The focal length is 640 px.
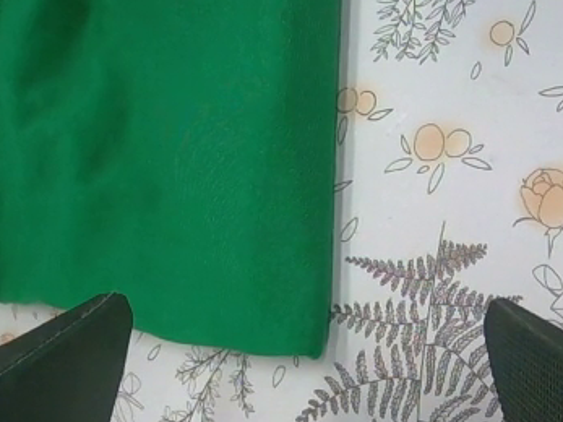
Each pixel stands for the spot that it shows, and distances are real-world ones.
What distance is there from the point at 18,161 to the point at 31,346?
19.0 cm

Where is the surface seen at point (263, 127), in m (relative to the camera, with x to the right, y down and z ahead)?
(-0.006, -0.030, 0.232)

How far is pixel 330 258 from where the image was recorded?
0.739 feet

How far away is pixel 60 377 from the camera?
112mm

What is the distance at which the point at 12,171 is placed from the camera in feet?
0.934

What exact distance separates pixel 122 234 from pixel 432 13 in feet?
0.474

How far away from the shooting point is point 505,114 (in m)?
0.205

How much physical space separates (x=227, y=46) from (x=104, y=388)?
156mm

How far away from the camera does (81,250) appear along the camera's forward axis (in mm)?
262

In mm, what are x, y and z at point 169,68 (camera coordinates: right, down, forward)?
(-46, -59, 268)

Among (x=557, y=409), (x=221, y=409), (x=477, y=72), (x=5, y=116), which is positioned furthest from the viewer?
(x=5, y=116)

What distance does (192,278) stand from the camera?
9.48 inches

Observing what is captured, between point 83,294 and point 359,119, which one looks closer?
point 359,119

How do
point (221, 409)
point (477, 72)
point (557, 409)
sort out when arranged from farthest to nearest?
point (221, 409)
point (477, 72)
point (557, 409)

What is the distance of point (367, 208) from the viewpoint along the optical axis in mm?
224

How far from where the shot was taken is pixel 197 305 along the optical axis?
236 millimetres

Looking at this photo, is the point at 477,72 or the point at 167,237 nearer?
the point at 477,72

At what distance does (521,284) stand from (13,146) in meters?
0.216

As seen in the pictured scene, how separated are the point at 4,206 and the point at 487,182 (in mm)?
209

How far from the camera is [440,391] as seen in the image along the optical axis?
20.2 cm

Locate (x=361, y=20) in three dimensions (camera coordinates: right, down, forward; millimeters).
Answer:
(30, -70, 237)

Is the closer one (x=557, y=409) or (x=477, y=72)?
(x=557, y=409)

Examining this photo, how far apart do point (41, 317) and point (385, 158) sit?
0.178 meters
